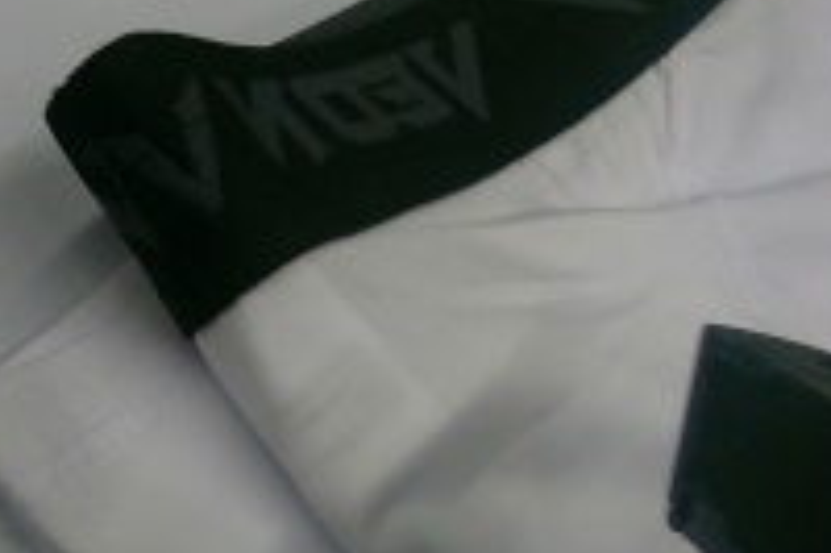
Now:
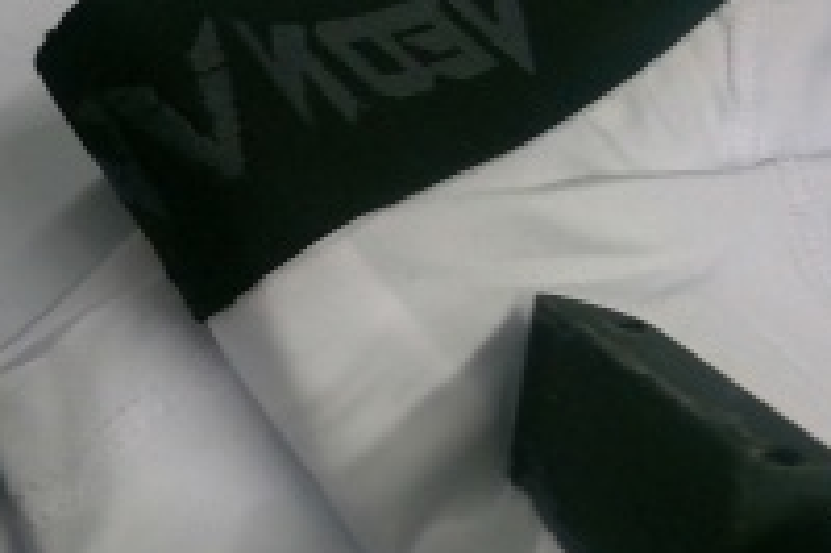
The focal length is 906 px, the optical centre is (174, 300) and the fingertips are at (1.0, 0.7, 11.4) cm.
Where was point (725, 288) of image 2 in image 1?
[657, 312]
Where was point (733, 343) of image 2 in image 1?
[667, 361]
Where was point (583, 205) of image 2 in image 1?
[530, 237]
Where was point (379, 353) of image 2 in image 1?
[344, 363]
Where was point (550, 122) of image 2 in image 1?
[501, 163]
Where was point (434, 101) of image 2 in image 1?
[395, 146]
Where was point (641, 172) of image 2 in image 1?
[584, 208]
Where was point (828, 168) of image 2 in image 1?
[755, 205]
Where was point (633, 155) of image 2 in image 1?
[578, 193]
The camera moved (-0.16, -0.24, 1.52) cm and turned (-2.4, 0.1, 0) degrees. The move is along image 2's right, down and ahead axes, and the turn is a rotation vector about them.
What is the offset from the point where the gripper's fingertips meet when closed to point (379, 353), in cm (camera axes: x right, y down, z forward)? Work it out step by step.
In image 1: (344, 363)
Lens distortion: small
Without the rotation = (344, 363) rotated by (2.4, -0.1, 0) degrees = (342, 325)
Shift in x = 342 - 379 = -37 px
Pixels from centre = 342 - 174 = 168 px
Depth = (focal length * move right - pixels from centre * move ahead) / shift = (906 * (-0.16) - 168 * 1.52) / (-37) = (-144.96 - 255.36) / (-37) = -400.32 / (-37) = 10.8 cm
Right of the camera = (x - centre x) * depth / focal length = (379 - 174) * 10.8 / 906 = 2.4 cm
Down from the camera = (y - centre y) * depth / focal length = (353 - 300) * 10.8 / 906 = 0.6 cm
From the fingertips = (right, down, depth) - fingertips = (2.4, 0.6, 10.8) - (1.0, 0.7, 11.4) = (1.4, -0.1, -0.6) cm
Between the fingers? yes
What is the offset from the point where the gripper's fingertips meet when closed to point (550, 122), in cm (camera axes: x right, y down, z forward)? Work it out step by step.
In image 1: (501, 163)
Lens distortion: small
Without the rotation = (501, 163) rotated by (2.4, -0.1, 0) degrees = (502, 124)
Shift in x = 502 - 550 = -48 px
Pixels from centre = 502 - 174 = 328 px
Depth = (focal length * move right - pixels from centre * move ahead) / shift = (906 * (-0.16) - 328 * 1.52) / (-48) = (-144.96 - 498.56) / (-48) = -643.52 / (-48) = 13.4 cm
Right of the camera = (x - centre x) * depth / focal length = (550 - 174) * 13.4 / 906 = 5.6 cm
Down from the camera = (y - centre y) * depth / focal length = (122 - 300) * 13.4 / 906 = -2.6 cm
From the fingertips = (right, down, depth) - fingertips = (5.6, -2.6, 13.4) - (1.0, 0.7, 11.4) = (4.6, -3.3, 2.0) cm
Between the fingers? no
